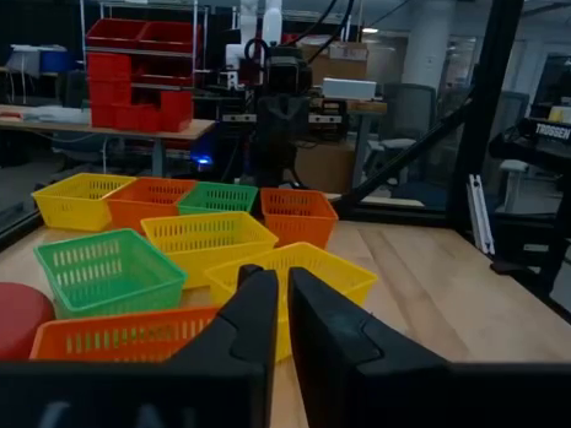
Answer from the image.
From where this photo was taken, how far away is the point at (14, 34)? 3654mm
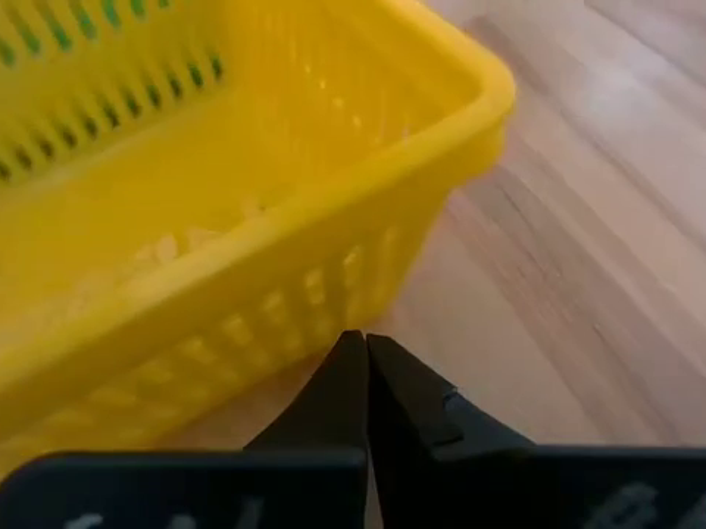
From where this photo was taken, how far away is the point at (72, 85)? 156mm
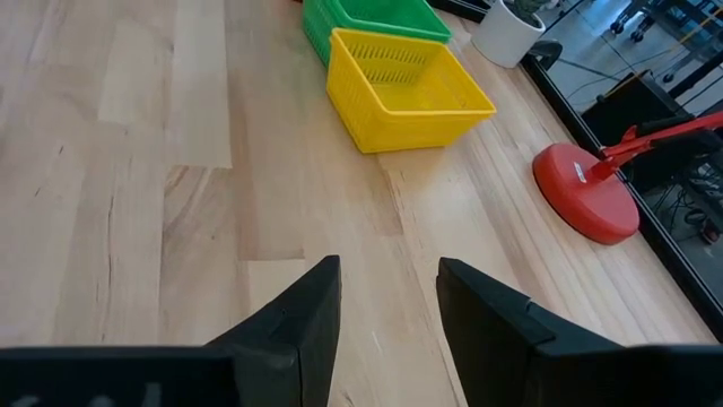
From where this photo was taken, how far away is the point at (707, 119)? 413mm
